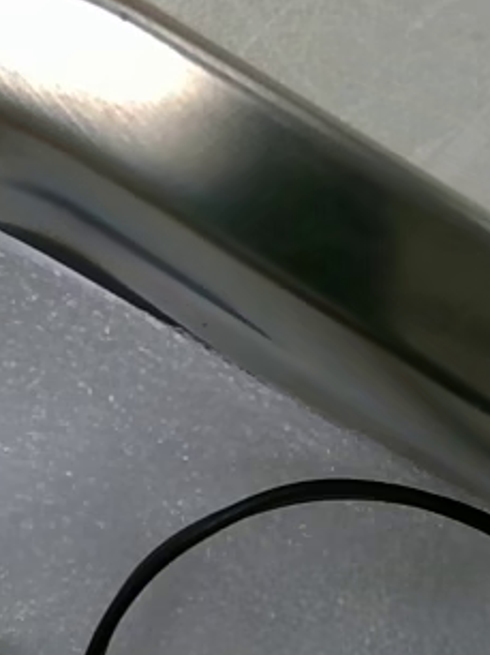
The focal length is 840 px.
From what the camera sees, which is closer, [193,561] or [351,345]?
[351,345]

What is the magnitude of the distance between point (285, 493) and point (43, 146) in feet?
0.154

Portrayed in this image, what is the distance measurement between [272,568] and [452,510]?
0.021m

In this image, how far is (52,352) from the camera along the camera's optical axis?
90mm

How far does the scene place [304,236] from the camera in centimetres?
6.3

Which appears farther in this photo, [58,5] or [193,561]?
[193,561]

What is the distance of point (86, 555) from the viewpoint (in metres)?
0.092

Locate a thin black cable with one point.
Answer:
(343, 491)

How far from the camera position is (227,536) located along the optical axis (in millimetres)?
93

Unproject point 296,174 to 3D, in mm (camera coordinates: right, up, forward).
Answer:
(4, 11, 62)

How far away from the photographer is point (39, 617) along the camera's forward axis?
0.093 m

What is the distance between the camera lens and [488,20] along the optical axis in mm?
91

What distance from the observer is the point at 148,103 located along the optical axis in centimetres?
6.1

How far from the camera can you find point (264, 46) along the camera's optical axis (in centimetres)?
9.1

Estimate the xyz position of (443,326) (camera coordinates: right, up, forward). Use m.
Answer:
(0.015, 0.000, 0.064)

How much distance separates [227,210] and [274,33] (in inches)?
1.40

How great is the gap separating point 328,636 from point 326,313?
47mm
